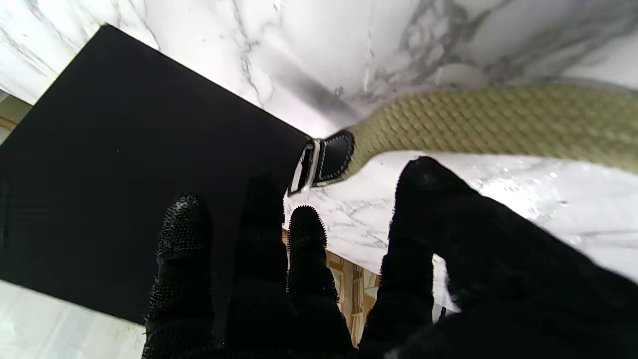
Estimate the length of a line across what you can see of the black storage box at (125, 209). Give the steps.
Actual span: about 14.3 cm
Opposite edges: (79, 304), (193, 71)
Apparent span = sqrt((193 - 79)^2 + (304 - 71)^2) = 259 px
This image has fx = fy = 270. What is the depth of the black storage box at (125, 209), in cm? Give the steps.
Distance from the camera = focal length * actual span / apparent span = 270 * 14.3 / 259 = 14.9 cm
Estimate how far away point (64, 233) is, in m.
0.14
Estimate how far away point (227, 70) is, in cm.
16.4
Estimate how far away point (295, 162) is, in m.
0.19
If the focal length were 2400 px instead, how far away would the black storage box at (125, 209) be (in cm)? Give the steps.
Distance from the camera = focal length * actual span / apparent span = 2400 * 14.3 / 259 = 132.5 cm
